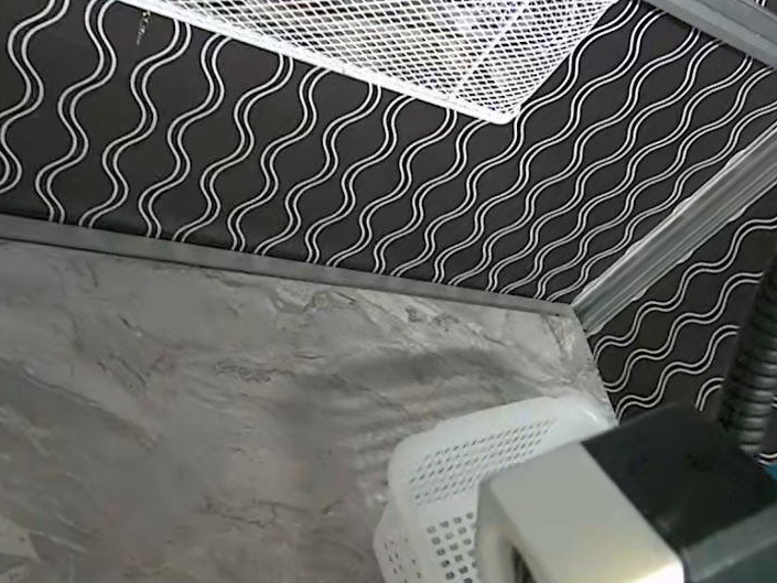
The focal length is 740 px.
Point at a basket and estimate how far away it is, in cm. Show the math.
Location: (506, 439)
Edge pixels: (384, 580), (536, 398)
Apparent size = sqrt((536 - 384)^2 + (580 - 398)^2) = 237 px
Physical size ≈ 18.8 cm
Distance from the camera = focal length * physical size / apparent size = 740 * 18.8 / 237 = 58.7 cm
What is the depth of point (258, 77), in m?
0.566
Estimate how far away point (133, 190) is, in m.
0.612
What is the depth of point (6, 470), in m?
0.487
